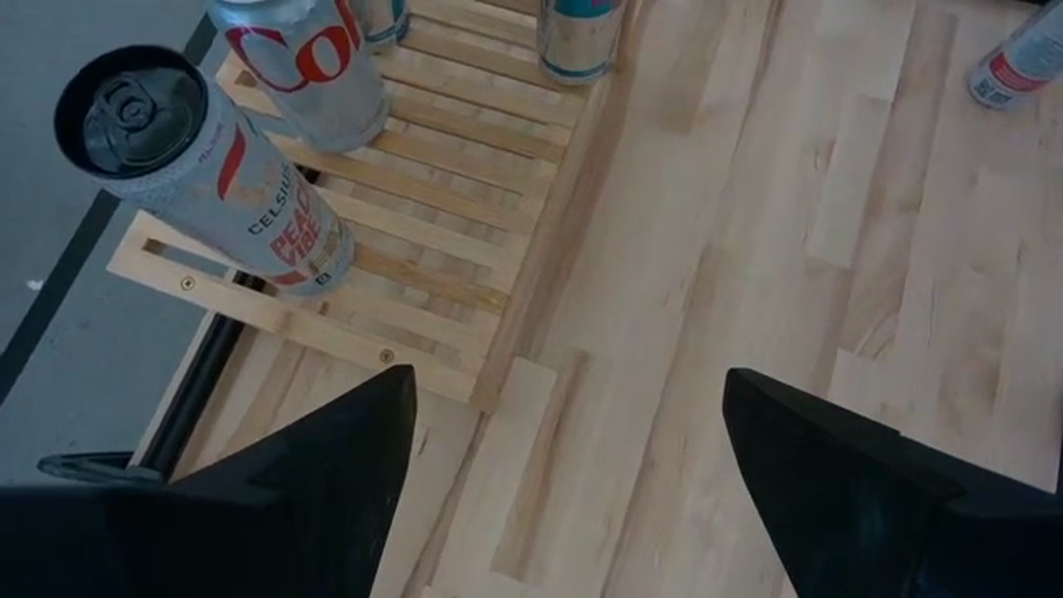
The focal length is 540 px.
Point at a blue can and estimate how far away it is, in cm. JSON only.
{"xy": [573, 49], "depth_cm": 33.2}
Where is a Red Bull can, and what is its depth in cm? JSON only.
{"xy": [1020, 65], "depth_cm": 49.5}
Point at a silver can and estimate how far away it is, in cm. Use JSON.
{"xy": [382, 30], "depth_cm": 35.9}
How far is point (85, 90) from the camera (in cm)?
19.1
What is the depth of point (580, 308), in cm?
50.0
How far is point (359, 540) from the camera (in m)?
0.077
